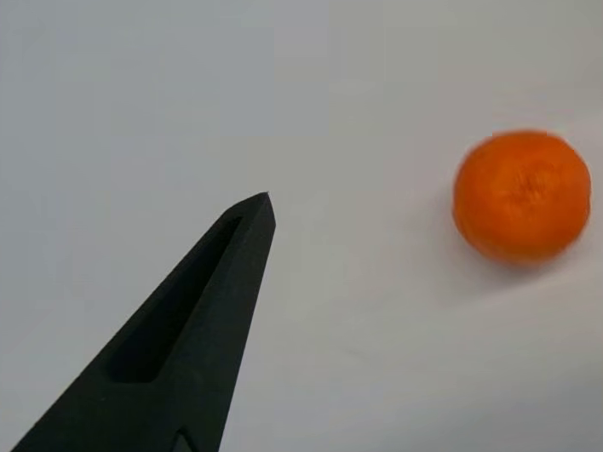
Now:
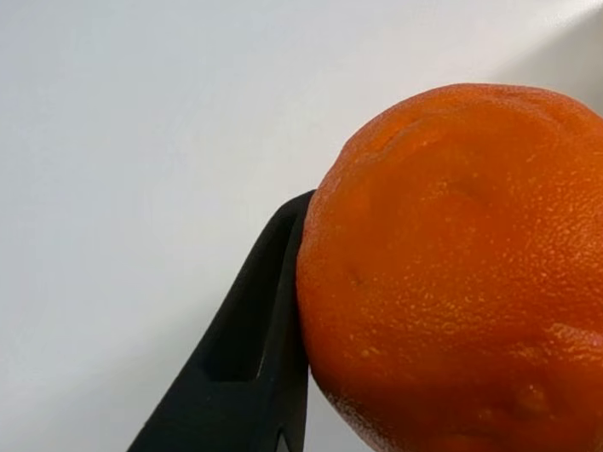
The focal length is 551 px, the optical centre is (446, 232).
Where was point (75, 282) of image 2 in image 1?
[285, 20]
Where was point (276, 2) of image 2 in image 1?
out of view
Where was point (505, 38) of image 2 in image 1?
out of view
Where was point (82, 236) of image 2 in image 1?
out of view
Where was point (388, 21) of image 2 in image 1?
out of view
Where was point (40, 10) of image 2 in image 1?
out of view
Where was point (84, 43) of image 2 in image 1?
out of view
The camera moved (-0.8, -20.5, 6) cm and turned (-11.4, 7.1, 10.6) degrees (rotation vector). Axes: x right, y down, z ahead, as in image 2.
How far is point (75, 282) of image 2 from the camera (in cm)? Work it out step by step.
Same point in image 1: (285, 20)
Lens distortion: small
With the camera's turn undone = (285, 20) rotated by (11.4, -7.1, -10.6) degrees = (133, -86)
Shift in y = -86 - 282 = -368 px
Pixels from centre = -86 - 232 = -318 px
Depth = (focal length · move down - pixels from centre · move ahead) / shift = (551 · (-20.5) - (-318) · 6) / (-368) = (-11295.5 - (-1908)) / (-368) = -9387.5 / (-368) = 25.5 cm
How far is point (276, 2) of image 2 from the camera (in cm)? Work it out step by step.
Same point in image 1: out of view, so can't triangulate
Estimated depth ≈ 25.1 cm
